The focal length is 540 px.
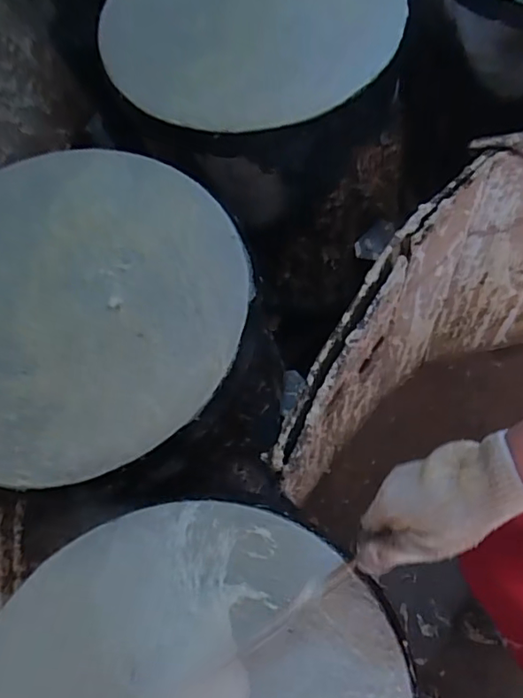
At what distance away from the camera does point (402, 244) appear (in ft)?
2.310

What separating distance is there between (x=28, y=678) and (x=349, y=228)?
72.9 cm

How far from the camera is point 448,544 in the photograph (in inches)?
14.22

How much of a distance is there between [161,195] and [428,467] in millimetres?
436

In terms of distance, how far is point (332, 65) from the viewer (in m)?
0.740

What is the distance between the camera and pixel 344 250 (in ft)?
3.088

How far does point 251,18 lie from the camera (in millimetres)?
783

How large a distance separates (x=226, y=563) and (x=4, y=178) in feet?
1.629

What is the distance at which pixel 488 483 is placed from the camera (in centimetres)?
35.3

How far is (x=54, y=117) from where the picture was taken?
1.270 meters

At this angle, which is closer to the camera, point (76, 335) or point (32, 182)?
point (76, 335)

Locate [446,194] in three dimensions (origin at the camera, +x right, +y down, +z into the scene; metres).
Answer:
(0.246, -0.192, 0.707)

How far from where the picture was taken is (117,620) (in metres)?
0.467

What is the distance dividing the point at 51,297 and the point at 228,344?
0.185 m

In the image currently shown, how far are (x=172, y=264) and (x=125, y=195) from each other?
0.105 metres

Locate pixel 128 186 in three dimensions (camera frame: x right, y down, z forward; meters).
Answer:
(-0.136, -0.170, 0.675)

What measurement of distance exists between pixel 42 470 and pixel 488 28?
78.2 cm

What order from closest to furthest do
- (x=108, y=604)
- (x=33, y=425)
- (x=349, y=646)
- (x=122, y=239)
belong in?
(x=349, y=646)
(x=108, y=604)
(x=33, y=425)
(x=122, y=239)

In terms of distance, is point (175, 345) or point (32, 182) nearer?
point (175, 345)

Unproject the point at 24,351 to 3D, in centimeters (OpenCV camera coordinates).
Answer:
(-22.3, 1.2, 58.8)

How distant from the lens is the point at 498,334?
133.6 centimetres

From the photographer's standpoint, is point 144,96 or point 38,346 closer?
point 38,346

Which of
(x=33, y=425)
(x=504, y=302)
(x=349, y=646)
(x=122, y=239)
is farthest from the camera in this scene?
(x=504, y=302)
